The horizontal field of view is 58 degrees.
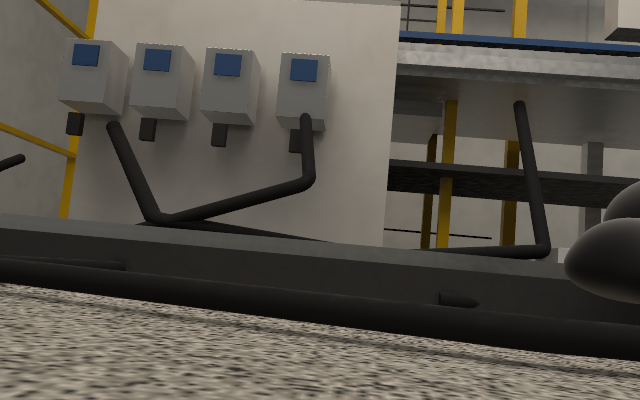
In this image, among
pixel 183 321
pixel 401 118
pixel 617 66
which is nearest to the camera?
pixel 183 321

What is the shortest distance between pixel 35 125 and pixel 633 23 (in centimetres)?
640.4

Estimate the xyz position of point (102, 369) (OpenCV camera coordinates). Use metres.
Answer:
(-0.219, 0.171, 0.586)

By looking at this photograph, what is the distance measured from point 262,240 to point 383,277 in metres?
0.477

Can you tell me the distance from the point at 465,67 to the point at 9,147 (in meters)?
5.429

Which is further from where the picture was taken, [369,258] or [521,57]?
[521,57]

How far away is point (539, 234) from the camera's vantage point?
110.94 inches

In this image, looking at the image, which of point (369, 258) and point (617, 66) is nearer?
point (369, 258)

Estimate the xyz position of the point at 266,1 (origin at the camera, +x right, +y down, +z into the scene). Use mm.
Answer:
(-271, -1005, 2945)

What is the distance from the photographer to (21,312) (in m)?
0.990

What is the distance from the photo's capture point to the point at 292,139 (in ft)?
8.422

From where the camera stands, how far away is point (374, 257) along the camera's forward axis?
7.040ft

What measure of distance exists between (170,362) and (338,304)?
1.332ft

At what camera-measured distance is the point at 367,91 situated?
285.6 cm

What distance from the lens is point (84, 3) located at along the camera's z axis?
7.999 metres

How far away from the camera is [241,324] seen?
1122mm

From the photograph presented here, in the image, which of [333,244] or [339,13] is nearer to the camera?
[333,244]

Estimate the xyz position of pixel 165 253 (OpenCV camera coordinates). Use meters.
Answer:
(-0.553, 0.192, 2.082)

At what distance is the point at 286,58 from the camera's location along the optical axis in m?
2.646

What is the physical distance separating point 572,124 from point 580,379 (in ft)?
12.160

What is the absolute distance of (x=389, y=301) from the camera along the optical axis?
3.271 feet

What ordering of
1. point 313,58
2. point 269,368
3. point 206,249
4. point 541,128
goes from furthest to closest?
point 541,128 → point 313,58 → point 206,249 → point 269,368

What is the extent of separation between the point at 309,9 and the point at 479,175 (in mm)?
1478
